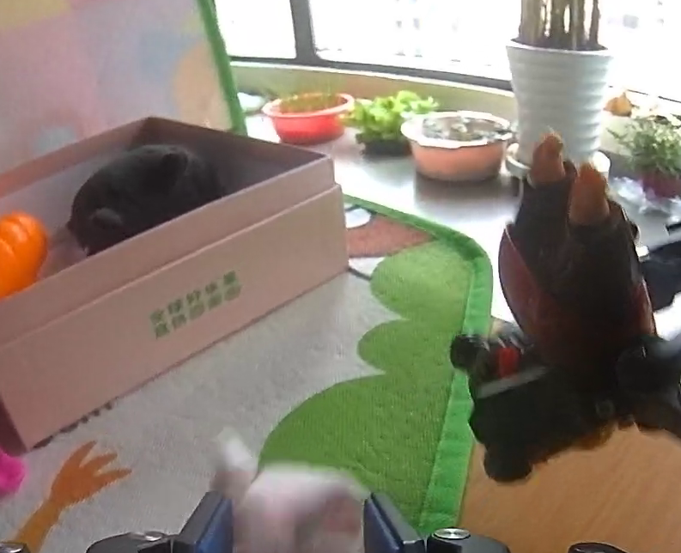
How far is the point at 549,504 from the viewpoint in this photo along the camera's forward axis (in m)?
0.213

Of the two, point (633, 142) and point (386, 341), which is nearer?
point (386, 341)

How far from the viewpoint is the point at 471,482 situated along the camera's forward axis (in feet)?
0.740

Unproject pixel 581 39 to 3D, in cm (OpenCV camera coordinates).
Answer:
(66.5, -66.2, 161.0)

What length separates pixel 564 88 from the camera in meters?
1.607

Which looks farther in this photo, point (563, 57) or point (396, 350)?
point (563, 57)

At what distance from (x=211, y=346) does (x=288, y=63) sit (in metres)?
2.660

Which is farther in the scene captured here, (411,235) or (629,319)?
(411,235)

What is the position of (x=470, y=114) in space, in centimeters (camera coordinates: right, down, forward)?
(42.9, -53.9, 206.3)

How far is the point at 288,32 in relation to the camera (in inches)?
107.26

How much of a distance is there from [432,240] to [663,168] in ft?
5.020

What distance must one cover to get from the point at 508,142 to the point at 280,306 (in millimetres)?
1693

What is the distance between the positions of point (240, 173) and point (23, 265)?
0.463 ft

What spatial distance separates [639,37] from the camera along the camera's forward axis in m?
1.789

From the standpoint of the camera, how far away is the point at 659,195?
66.05 inches

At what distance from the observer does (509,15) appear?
2.058 meters

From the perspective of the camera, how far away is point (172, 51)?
48.2 centimetres

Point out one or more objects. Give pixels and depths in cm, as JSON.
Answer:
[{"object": "orange pumpkin", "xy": [5, 256], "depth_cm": 33.9}, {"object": "play mat", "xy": [138, 404], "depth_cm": 27.6}, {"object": "pink box", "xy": [155, 300], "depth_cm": 27.7}, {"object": "dark plush", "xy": [142, 196], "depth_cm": 35.1}]
